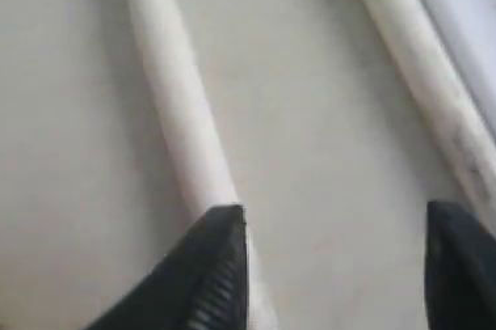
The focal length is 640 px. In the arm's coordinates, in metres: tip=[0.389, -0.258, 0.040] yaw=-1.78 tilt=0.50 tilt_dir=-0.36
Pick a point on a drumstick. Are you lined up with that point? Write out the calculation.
Drumstick: pixel (484, 176)
Where the gripper would land: (317, 221)
Gap right in the image ≈ 0.046 m
Gap up in the image ≈ 0.013 m
Image right, in the arm's axes = (cos(yaw), sin(yaw)) = (cos(-1.78), sin(-1.78)) = (-0.208, -0.978)
Image up, in the arm's axes = (-sin(yaw), cos(yaw)) = (0.978, -0.208)
Move = gap right × image right + gap up × image up = 0.046 × (-0.208, -0.978) + 0.013 × (0.978, -0.208) = (0.003, -0.048) m
New position = tip + move = (0.389, -0.258) + (0.003, -0.048) = (0.392, -0.306) m
Length of the move = √(0.003² + (-0.048)²) = 0.048 m
Lined up (within 0.02 m)? 0.048 ≥ 0.02, so no
